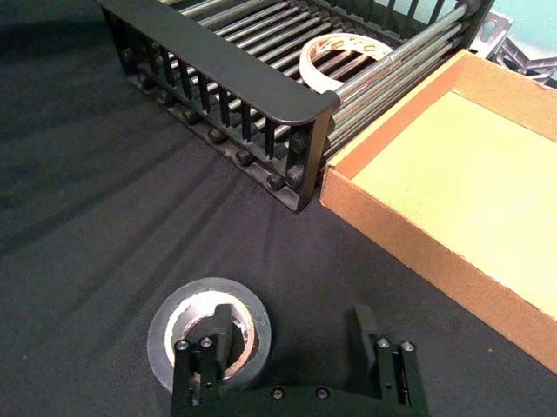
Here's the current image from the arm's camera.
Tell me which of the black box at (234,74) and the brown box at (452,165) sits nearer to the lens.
The black box.
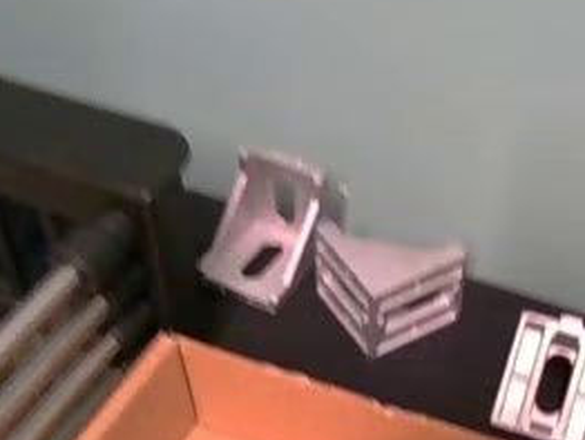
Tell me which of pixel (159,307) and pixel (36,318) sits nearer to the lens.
Pixel (36,318).
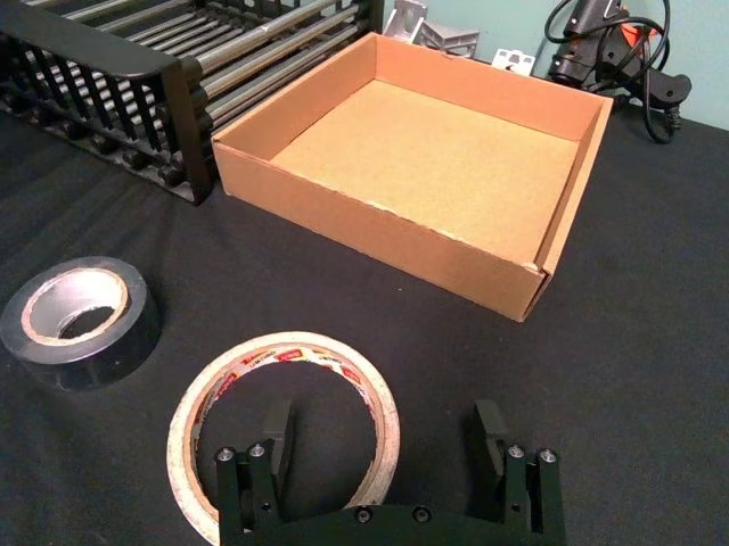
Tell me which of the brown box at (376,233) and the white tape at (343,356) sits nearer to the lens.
The white tape.
